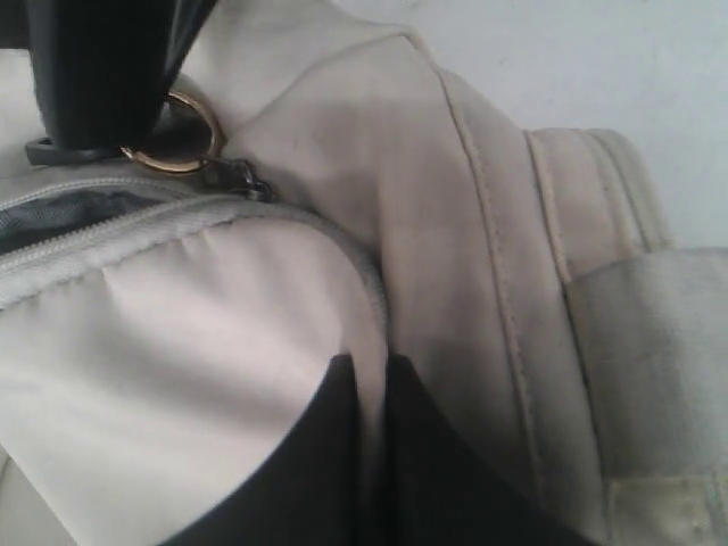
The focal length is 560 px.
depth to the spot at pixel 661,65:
299 millimeters.
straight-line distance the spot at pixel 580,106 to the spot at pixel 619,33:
58 millimeters.
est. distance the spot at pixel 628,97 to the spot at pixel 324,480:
283 millimeters.
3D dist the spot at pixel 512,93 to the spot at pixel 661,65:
77 millimeters.
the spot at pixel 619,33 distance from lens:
317 millimeters.
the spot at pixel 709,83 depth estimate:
286 millimeters.
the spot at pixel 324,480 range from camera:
73 millimeters.
